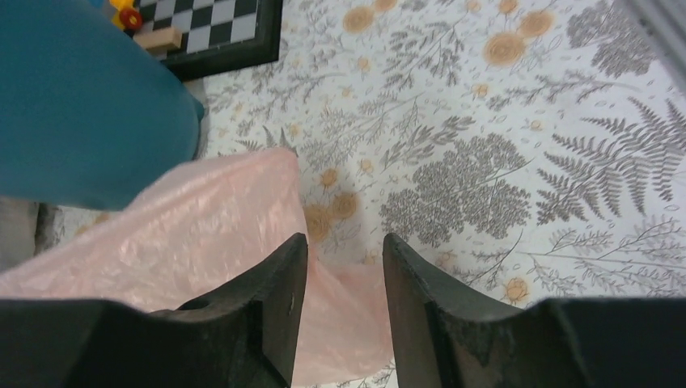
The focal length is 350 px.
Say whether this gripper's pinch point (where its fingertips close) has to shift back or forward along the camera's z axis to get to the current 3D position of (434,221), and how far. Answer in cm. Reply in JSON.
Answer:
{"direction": "forward", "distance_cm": 20.3}

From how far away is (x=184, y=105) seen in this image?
1.410 feet

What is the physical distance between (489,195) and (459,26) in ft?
0.657

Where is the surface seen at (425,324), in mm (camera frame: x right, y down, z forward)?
(16, 26, 71)

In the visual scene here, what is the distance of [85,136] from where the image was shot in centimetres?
31.7

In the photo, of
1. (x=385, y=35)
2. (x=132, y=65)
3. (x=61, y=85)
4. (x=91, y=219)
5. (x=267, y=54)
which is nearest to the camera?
(x=61, y=85)

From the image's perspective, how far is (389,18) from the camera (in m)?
0.427

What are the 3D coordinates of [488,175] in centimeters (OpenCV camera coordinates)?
(14.1, -2.3, 34.6)

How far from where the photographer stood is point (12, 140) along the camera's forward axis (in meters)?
0.275

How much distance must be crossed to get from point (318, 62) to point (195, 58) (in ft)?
0.553

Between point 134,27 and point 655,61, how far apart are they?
25.45 inches

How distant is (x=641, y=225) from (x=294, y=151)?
349 mm

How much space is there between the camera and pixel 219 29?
0.464 metres

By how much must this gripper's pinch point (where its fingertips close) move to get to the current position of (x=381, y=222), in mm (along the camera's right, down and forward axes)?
(38, 8, 220)

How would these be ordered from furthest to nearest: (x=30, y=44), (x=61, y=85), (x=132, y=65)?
(x=132, y=65), (x=61, y=85), (x=30, y=44)

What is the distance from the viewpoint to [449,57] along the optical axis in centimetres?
38.9

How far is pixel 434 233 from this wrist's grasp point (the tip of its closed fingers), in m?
0.220

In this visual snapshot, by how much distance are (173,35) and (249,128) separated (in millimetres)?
170

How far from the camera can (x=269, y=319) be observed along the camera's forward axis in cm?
8.0

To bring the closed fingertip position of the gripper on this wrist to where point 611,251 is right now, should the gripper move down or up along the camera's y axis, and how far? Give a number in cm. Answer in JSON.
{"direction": "down", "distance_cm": 2.8}

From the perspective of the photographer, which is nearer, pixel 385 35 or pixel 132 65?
pixel 132 65

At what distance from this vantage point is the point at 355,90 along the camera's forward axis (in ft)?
1.371

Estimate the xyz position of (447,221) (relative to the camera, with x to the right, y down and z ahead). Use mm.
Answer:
(101, 24, 348)

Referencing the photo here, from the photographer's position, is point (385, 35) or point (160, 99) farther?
point (385, 35)

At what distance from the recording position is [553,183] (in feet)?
1.068

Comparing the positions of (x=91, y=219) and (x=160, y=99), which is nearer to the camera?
(x=160, y=99)

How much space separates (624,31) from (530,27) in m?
0.083
